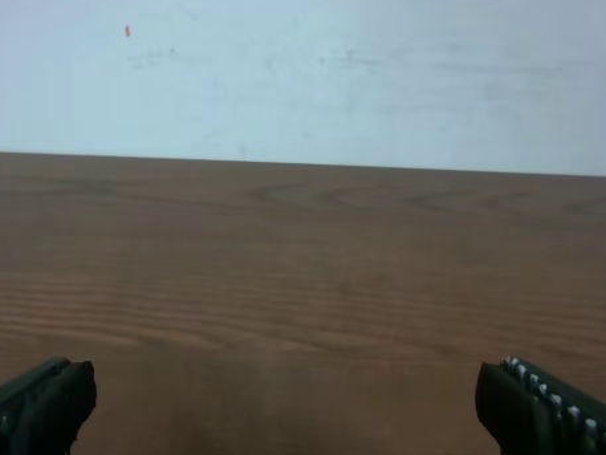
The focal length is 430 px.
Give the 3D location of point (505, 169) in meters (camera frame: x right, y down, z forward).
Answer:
(0.293, -0.084, 0.631)

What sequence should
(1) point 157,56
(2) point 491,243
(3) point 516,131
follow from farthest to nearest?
1. (3) point 516,131
2. (1) point 157,56
3. (2) point 491,243

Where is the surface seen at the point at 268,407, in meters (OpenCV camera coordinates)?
(-0.023, 0.116, 0.276)

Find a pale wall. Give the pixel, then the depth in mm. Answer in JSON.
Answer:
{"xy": [394, 59], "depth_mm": 551}

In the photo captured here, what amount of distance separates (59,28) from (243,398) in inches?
19.92

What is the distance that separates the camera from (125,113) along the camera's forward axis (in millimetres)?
576

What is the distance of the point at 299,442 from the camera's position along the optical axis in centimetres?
25.7

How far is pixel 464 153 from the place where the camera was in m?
0.617

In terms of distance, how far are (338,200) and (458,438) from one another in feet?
1.022

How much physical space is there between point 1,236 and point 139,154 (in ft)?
0.751

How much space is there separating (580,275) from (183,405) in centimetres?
38.5

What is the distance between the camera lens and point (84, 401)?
97 millimetres

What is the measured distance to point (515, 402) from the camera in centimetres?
8.9

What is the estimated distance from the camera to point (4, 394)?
0.071 m

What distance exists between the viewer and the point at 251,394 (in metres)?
0.283

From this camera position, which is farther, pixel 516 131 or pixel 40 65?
pixel 516 131

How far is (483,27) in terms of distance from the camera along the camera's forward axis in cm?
53.6

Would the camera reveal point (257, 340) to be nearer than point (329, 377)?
No
